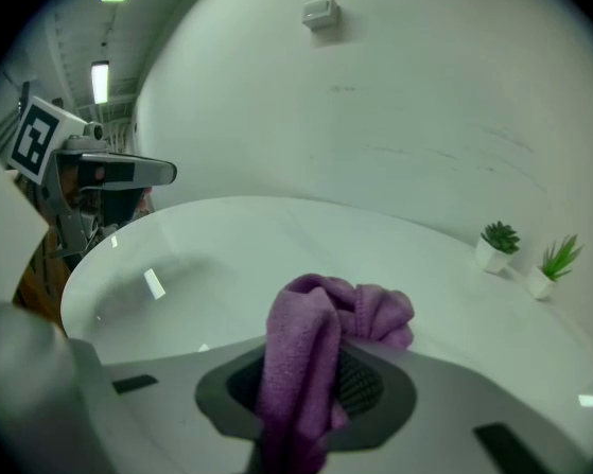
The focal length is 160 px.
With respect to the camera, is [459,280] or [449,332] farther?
[459,280]

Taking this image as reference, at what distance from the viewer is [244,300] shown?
158 millimetres

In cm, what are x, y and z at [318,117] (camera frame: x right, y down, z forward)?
(5.6, -33.7, 39.5)

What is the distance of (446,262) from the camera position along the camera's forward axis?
0.652 ft

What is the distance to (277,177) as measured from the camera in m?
0.557

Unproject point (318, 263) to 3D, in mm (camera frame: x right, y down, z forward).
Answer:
(30, 36, 211)

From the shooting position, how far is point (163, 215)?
0.438m

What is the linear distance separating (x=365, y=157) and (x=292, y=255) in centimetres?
32.2

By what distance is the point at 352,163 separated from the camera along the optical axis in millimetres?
392

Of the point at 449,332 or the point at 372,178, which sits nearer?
the point at 449,332

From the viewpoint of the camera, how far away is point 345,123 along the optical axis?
364 mm

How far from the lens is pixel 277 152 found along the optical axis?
0.518m

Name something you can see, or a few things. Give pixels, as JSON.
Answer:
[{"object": "purple cloth", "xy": [319, 335]}]

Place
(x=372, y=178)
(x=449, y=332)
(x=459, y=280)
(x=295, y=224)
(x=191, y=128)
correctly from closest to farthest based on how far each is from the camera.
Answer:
(x=449, y=332) → (x=459, y=280) → (x=295, y=224) → (x=372, y=178) → (x=191, y=128)

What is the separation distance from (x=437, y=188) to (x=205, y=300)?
1.585ft

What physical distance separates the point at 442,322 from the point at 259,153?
0.669 m

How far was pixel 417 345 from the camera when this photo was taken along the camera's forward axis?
0.098m

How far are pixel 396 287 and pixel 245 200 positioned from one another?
0.482 m
